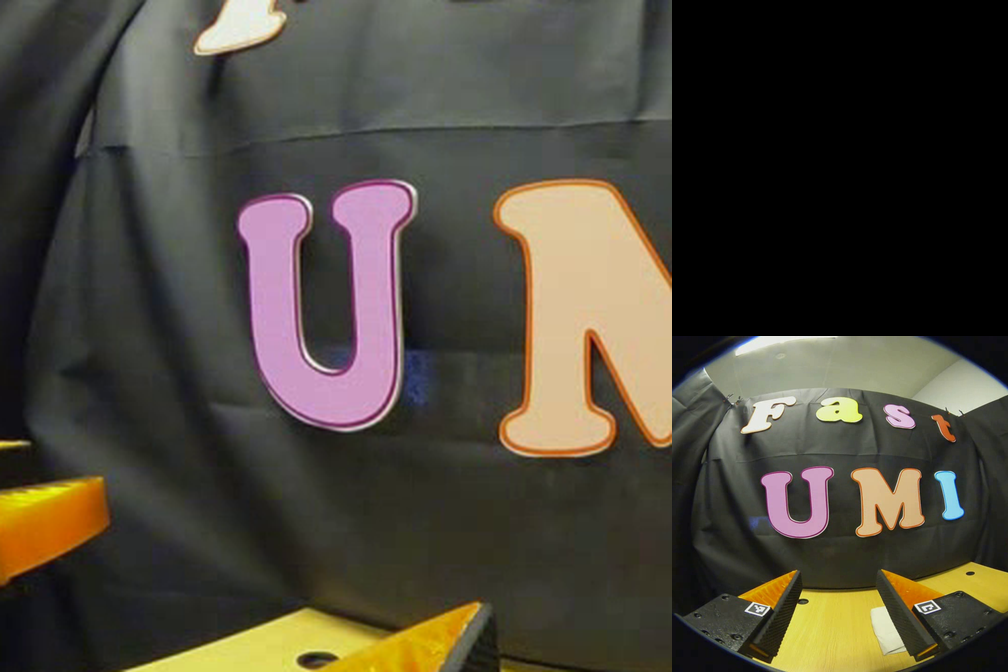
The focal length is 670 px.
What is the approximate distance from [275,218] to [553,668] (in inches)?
28.49

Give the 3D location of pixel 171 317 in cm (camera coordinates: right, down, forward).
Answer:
(-24.6, -2.8, 93.1)

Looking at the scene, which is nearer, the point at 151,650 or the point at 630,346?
the point at 630,346

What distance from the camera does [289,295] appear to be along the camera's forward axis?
0.809m

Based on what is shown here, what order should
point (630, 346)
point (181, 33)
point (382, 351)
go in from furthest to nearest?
point (181, 33), point (382, 351), point (630, 346)

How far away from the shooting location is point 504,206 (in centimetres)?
64.8

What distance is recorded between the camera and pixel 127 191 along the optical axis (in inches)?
38.82

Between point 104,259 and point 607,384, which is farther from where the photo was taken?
point 104,259

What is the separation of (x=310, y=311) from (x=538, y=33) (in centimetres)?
45.4

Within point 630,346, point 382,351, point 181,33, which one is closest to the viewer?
point 630,346

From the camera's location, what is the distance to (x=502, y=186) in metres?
0.656

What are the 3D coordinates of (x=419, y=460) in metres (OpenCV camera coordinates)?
(0.089, 0.156, 0.719)

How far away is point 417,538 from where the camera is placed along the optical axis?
28.99 inches

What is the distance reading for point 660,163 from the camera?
0.558 m

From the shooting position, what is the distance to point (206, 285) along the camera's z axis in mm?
894

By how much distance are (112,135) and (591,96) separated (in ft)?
2.549

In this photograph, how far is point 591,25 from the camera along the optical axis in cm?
61.1

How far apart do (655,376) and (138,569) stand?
0.898 metres

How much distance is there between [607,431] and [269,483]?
0.463m

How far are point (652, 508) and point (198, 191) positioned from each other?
2.470 ft

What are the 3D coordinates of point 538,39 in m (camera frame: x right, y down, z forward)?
(0.198, -0.385, 0.647)

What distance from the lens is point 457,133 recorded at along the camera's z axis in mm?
692

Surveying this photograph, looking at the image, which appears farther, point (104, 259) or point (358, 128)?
point (104, 259)
